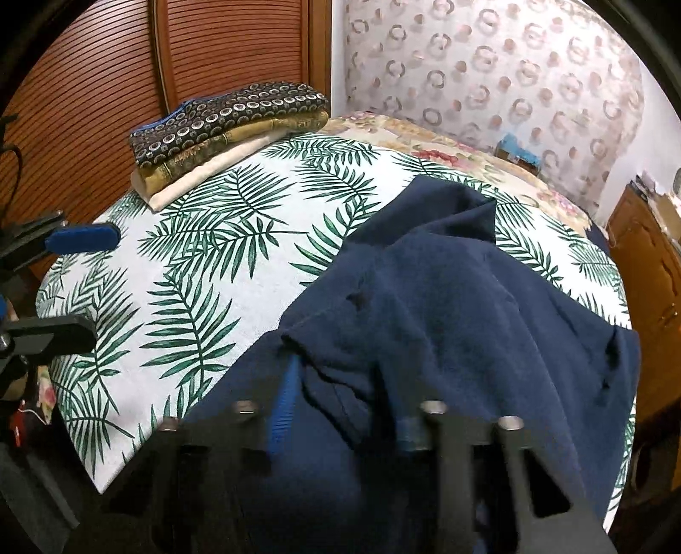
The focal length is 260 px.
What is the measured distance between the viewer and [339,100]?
1789 millimetres

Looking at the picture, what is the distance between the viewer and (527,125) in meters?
1.14

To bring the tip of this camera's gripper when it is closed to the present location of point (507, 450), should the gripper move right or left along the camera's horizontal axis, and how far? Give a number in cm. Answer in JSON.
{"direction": "right", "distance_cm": 4.0}

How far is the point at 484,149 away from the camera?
1450mm

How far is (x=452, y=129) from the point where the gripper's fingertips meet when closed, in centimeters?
196.7

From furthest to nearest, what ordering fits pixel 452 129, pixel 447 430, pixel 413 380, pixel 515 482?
pixel 452 129, pixel 413 380, pixel 447 430, pixel 515 482

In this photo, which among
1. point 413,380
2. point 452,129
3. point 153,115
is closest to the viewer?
point 413,380

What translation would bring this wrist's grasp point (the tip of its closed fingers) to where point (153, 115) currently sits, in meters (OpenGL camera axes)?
(-0.592, 0.591, -0.412)

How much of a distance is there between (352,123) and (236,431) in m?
1.22

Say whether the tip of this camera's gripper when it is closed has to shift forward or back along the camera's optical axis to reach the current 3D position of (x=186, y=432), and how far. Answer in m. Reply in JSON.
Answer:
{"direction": "back", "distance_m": 0.075}

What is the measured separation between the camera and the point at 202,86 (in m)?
0.60

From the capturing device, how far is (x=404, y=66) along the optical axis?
1325 mm

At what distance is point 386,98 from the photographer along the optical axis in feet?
5.22

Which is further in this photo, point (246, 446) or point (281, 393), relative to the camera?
point (281, 393)

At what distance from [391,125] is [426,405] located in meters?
1.29

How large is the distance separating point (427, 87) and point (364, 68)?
507mm

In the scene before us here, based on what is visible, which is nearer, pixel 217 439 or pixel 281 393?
pixel 217 439

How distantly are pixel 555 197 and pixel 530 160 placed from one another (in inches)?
24.29

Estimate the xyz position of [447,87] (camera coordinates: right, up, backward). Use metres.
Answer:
(0.726, 1.378, -1.292)

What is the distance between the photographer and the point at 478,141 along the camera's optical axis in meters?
1.44

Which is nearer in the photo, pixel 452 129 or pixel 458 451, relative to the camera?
pixel 458 451

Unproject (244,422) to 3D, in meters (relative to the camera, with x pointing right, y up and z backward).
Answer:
(-0.026, -0.036, -0.062)

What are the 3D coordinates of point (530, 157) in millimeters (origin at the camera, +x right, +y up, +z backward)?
(1206, 842, -1201)

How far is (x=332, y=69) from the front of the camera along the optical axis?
1565mm

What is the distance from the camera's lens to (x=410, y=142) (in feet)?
3.15

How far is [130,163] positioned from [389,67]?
70.29 inches

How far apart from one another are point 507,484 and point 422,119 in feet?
6.79
